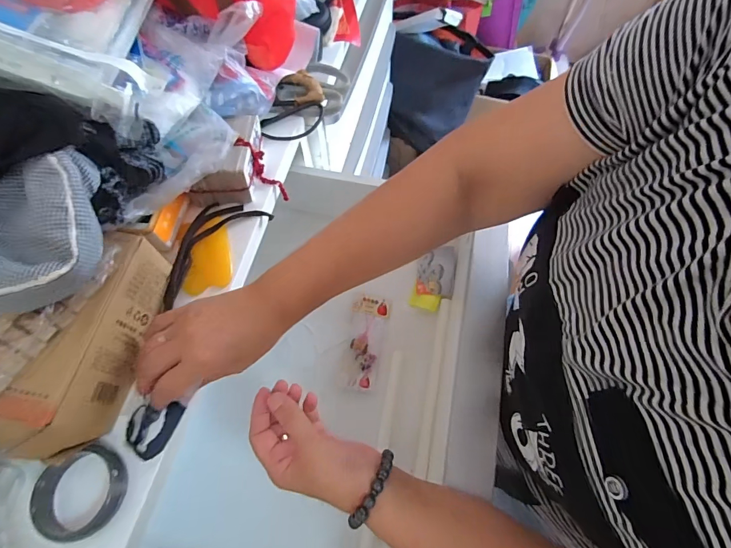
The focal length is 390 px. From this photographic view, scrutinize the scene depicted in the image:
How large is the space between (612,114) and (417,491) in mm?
312

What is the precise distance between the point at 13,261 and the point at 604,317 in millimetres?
395

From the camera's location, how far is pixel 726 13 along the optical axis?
198 millimetres

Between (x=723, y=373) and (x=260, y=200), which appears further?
(x=260, y=200)

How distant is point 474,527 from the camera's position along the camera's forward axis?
29.9cm

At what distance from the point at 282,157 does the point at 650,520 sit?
512mm

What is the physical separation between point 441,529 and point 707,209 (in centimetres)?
27.4

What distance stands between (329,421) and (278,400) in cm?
16.7

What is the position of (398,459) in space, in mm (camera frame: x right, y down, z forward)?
(39, 216, 453)

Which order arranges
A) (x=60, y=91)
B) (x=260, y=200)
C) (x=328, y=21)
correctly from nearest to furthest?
(x=60, y=91) < (x=260, y=200) < (x=328, y=21)

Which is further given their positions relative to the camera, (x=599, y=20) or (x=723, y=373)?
(x=599, y=20)

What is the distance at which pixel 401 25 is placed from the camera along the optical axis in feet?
3.717

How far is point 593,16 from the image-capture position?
1.575 m

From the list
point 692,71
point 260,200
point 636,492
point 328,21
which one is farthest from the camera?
point 328,21

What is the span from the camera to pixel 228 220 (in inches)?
17.53

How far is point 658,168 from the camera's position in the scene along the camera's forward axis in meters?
0.226

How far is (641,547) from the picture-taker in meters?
0.209

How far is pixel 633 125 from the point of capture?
0.768 feet

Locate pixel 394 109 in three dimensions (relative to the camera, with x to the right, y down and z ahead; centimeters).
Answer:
(8.5, -48.8, 114.9)

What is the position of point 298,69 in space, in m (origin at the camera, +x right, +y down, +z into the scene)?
(-0.093, -0.282, 0.536)

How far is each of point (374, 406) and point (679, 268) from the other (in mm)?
378

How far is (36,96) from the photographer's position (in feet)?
0.971

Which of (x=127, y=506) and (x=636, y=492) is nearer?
(x=636, y=492)
